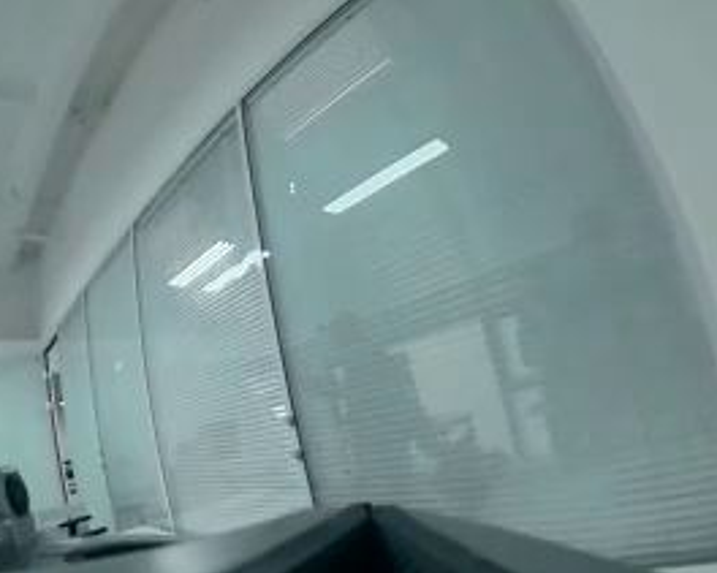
- Camera distance of the spot at pixel [66, 101]? [cm]
- about 217 cm
- What's the camera depth reading for the spot at pixel [310, 348]? [cm]
- about 112 cm
- Camera distance of the spot at pixel [259, 498]? [cm]
- about 123 cm
- closer to camera: the spot at pixel [109, 237] or the spot at pixel [199, 503]?
- the spot at pixel [199, 503]
- Compute the depth of the spot at pixel [129, 131] in camera coordinates. [cm]
- about 215 cm
- For this image, determine the depth of the spot at pixel [617, 270]. [cm]
- about 66 cm
